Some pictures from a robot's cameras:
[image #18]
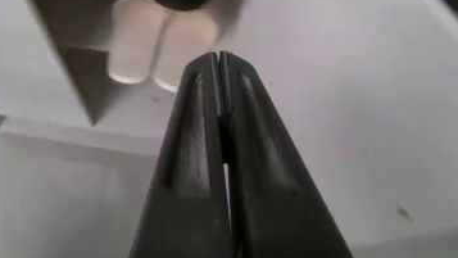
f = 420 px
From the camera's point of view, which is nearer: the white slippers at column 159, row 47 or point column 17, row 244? white slippers at column 159, row 47
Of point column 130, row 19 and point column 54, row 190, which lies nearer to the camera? point column 130, row 19
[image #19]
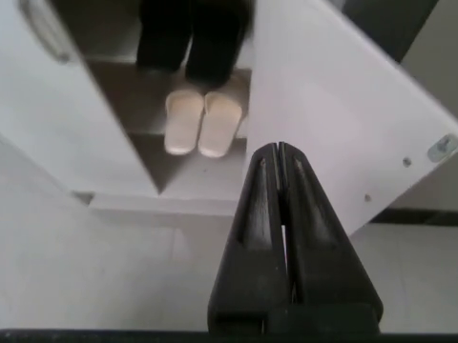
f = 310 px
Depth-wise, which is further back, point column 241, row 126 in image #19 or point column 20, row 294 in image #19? point column 20, row 294 in image #19
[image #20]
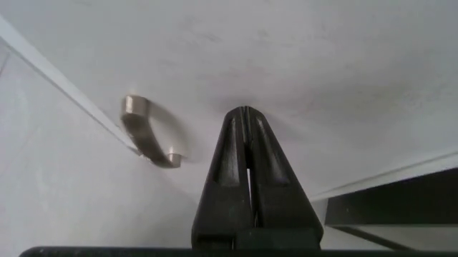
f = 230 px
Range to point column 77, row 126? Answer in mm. 897
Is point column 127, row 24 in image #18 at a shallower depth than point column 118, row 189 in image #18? Yes.
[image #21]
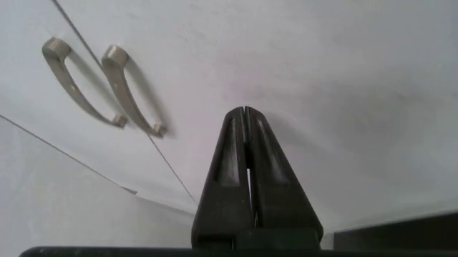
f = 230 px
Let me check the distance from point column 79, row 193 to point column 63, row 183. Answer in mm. 83
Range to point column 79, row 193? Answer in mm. 833
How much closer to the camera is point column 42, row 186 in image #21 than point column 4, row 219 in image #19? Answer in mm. 190
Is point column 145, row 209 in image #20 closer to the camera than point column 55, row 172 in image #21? Yes.
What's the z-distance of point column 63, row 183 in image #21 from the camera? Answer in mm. 857
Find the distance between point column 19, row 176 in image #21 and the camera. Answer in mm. 882
